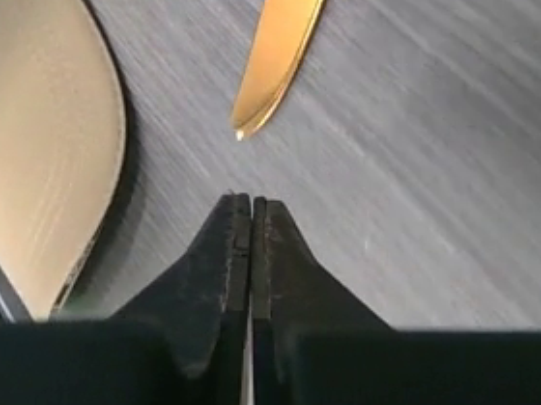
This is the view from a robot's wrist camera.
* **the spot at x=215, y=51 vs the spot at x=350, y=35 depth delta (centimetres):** 4.3
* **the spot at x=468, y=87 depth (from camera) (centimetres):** 16.2
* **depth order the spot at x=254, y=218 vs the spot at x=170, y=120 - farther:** spot at x=170, y=120
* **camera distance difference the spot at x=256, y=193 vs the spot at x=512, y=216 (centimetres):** 6.7
